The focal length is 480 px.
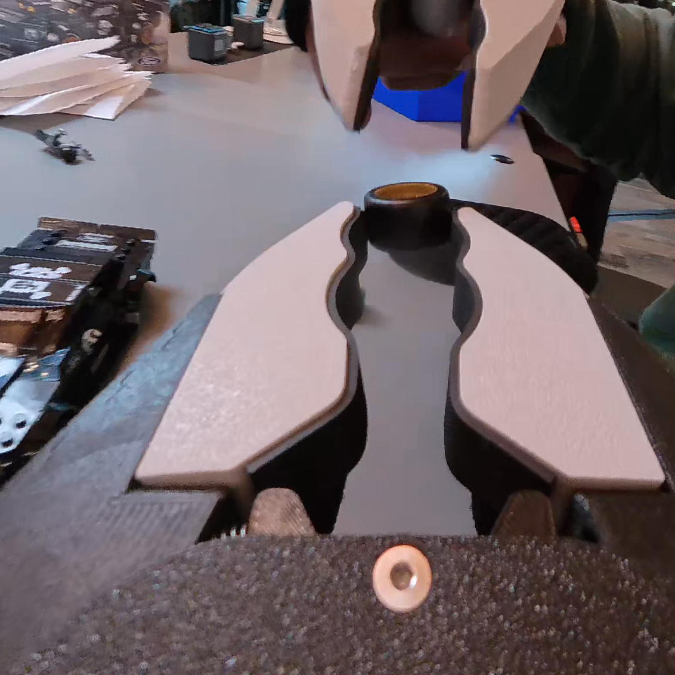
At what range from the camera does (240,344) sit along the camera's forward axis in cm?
8.7

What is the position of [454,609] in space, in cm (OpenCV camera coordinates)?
(1.2, 2.6, 5.2)

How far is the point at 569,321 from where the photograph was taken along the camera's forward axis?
0.084 m

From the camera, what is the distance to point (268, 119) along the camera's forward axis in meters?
0.601

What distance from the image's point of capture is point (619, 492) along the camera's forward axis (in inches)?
2.42

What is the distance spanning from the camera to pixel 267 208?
0.413 metres

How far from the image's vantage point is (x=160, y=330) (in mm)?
291

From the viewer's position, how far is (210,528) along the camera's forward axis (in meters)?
0.066

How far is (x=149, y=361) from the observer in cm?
8.6

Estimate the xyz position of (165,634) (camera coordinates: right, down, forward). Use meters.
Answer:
(-0.015, 0.026, 0.054)

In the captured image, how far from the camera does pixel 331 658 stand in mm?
50
